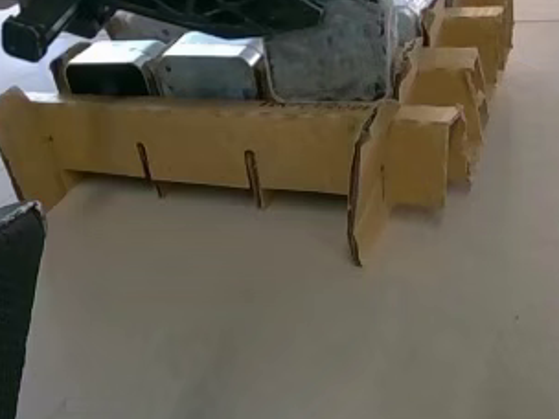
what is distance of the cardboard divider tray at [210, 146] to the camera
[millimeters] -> Depth: 258 mm.
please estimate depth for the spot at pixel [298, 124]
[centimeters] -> Roughly 24.2 cm from the viewpoint.
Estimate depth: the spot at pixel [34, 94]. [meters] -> Depth: 0.281 m.
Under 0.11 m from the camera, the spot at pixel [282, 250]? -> no
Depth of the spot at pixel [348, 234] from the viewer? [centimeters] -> Its depth is about 24.1 cm.
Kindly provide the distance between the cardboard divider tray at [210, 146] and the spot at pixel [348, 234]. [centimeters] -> I get 5.9 cm.
